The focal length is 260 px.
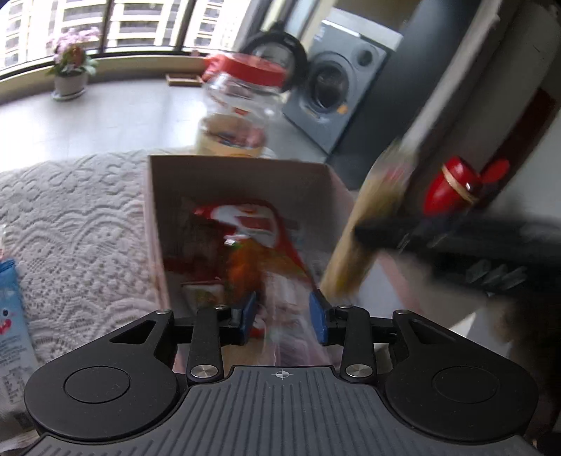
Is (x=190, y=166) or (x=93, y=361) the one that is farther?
(x=190, y=166)

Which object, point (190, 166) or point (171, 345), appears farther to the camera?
point (190, 166)

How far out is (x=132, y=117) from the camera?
49.24 inches

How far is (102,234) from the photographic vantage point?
0.201 meters

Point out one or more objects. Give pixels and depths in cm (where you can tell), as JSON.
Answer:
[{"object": "grey washing machine", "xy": [336, 95], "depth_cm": 149.7}, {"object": "red-and-white packet", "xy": [252, 224], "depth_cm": 22.3}, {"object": "white lace-patterned cloth", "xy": [77, 217]}, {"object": "red-lidded clear jar", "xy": [241, 105]}, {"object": "potted flower", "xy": [70, 66]}, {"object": "blue packet", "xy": [12, 315]}]

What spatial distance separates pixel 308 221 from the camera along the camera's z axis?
0.303 meters

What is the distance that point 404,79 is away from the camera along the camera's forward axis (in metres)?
1.112

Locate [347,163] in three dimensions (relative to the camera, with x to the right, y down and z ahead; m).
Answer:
(0.419, -0.430, 1.577)

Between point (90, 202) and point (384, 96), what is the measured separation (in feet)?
4.821

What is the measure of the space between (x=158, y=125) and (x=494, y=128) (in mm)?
1931

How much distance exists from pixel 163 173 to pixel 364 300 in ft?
0.705

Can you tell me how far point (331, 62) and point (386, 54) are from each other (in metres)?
0.400

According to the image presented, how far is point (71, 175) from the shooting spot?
0.718 ft

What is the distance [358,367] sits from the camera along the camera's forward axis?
0.062 m

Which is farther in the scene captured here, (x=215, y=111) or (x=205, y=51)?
(x=205, y=51)

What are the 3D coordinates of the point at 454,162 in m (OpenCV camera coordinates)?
(0.865, -0.347, 1.069)

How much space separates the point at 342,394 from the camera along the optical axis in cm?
5.3

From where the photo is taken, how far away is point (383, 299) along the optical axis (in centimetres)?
22.4
